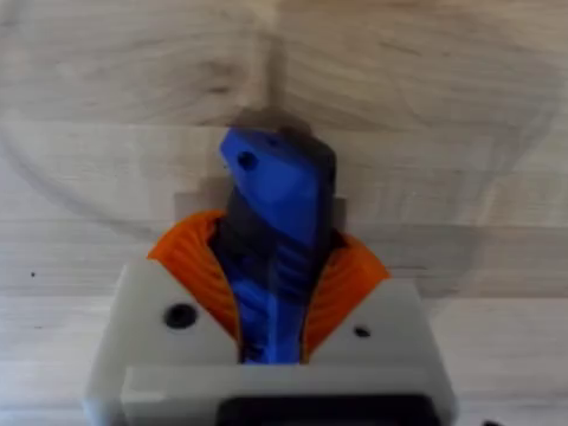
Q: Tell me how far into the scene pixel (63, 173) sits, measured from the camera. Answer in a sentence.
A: The camera's distance to pixel (63, 173) comes out to 18.0 centimetres.
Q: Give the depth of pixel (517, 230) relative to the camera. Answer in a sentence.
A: Pixel (517, 230) is at a depth of 21.6 centimetres.
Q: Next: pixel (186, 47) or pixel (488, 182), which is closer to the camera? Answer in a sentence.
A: Of pixel (186, 47) and pixel (488, 182), the lower depth value goes to pixel (186, 47).
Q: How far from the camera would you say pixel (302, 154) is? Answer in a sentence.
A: The z-distance from the camera to pixel (302, 154) is 16.7 centimetres.
